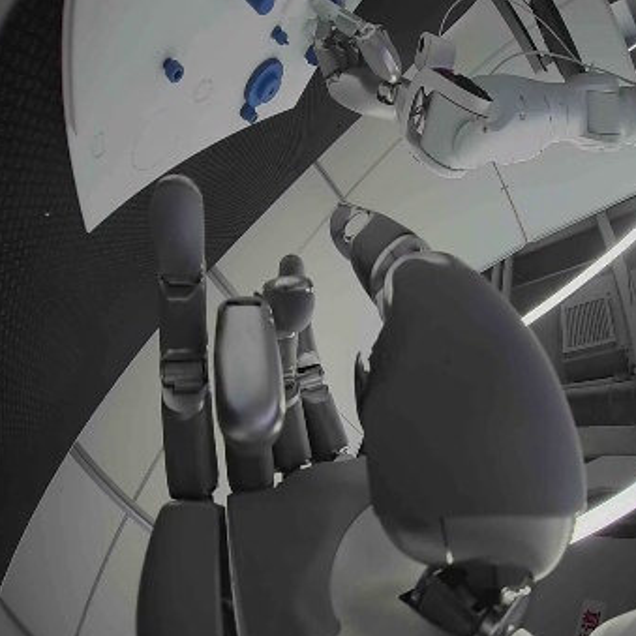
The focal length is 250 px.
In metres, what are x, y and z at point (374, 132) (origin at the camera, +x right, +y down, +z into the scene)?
(0.365, -1.044, 1.568)

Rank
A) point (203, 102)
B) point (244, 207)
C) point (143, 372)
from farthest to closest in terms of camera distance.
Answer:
point (143, 372) > point (244, 207) > point (203, 102)

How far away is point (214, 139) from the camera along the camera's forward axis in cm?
31.1

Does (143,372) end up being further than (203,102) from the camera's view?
Yes

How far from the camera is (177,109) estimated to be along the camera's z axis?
203mm

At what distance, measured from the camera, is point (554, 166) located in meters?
0.992

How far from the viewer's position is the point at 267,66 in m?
0.258

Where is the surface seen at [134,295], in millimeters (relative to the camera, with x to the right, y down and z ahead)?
(-359, -33, 429)

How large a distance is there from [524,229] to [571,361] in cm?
136.2

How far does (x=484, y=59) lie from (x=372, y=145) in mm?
893

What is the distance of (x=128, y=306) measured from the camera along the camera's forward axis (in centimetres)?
43.5

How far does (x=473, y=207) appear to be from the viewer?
4.591 feet

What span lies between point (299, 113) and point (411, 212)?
52.84 inches

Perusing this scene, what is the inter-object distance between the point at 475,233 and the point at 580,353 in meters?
1.519

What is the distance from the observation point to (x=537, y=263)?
252.9 centimetres

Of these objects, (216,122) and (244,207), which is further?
(244,207)

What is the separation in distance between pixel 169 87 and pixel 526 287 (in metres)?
3.761

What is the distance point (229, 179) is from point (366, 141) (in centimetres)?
147.4

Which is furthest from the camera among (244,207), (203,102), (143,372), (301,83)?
(143,372)

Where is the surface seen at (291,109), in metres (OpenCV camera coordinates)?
(-0.065, -0.344, 0.463)

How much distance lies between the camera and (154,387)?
1.173m

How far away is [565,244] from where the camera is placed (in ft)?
7.005

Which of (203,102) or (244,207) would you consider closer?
(203,102)
